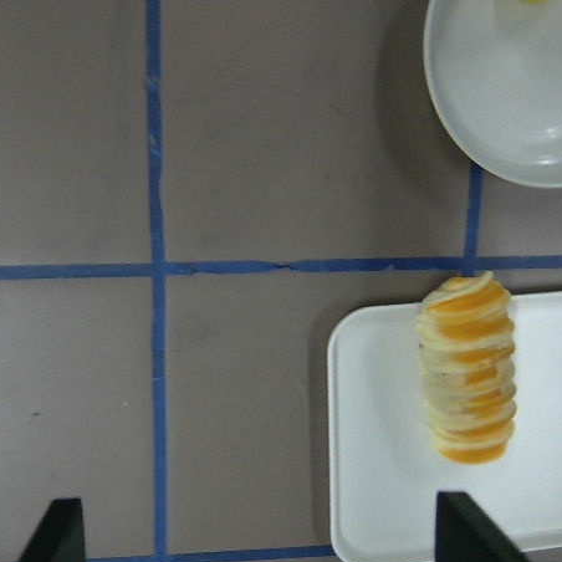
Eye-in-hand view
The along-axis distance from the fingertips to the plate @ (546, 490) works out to 0.31 metres.
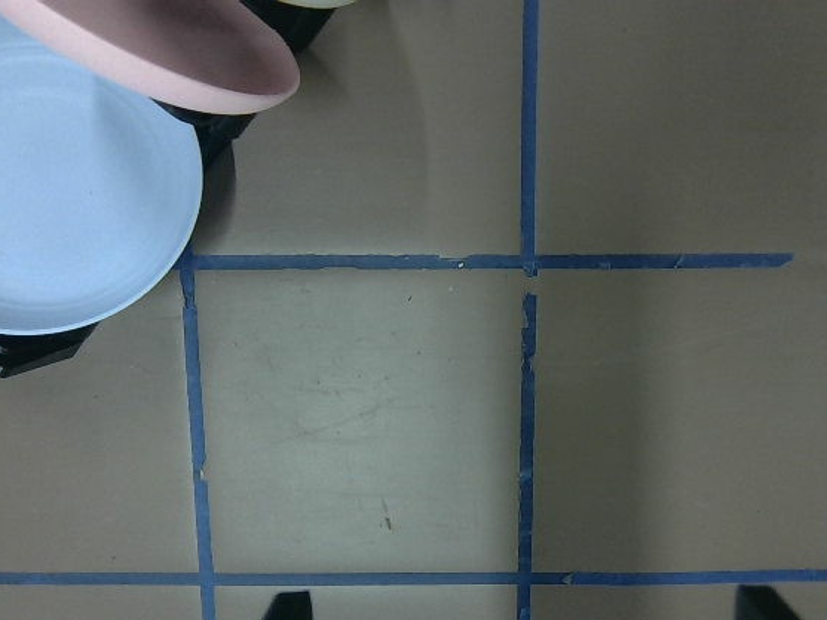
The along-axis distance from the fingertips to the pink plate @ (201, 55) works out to 0.23 metres.
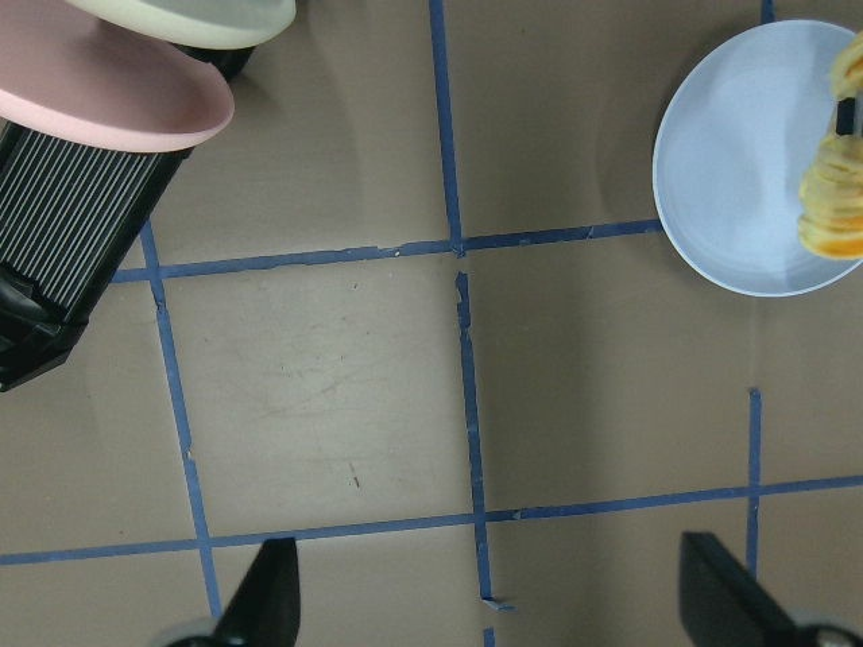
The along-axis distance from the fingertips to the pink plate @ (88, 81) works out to 0.21 metres.
